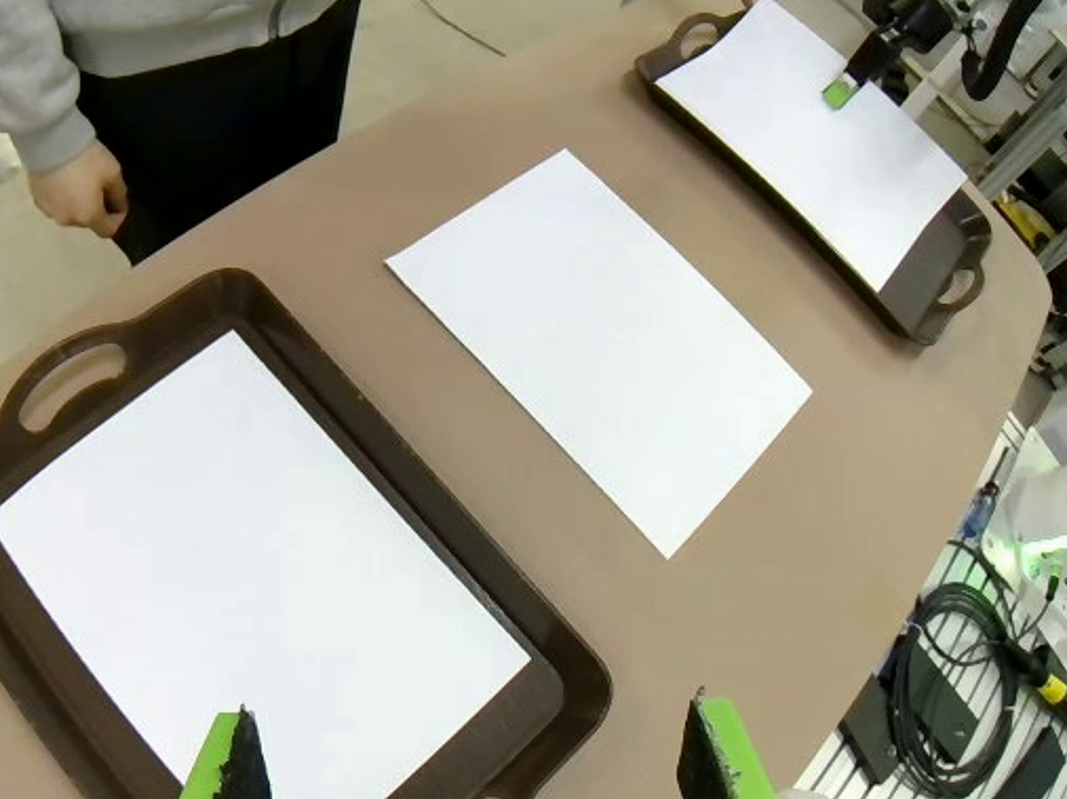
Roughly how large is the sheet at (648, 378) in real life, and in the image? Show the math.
Real size ≈ 29.6 cm
Opposite edges: (481, 202), (742, 477)
Size in the image = sqrt((742 - 481)^2 + (477 - 202)^2) = 379 px
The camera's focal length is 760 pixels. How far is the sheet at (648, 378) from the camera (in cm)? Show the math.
Depth = focal length * real size / size in the image = 760 * 29.6 / 379 = 59.4 cm
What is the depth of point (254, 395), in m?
0.490
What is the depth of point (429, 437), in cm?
51.0
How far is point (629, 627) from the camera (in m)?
0.498
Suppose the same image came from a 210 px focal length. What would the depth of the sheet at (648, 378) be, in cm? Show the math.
Depth = focal length * real size / size in the image = 210 * 29.6 / 379 = 16.4 cm
